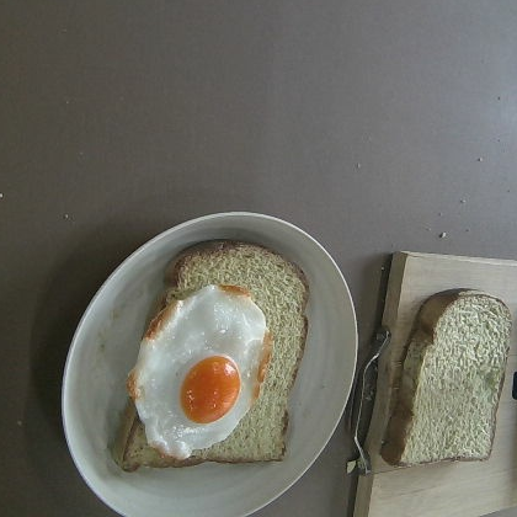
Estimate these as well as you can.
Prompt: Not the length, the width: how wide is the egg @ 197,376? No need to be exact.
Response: Around 89mm

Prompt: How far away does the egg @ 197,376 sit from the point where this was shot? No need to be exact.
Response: Around 332mm

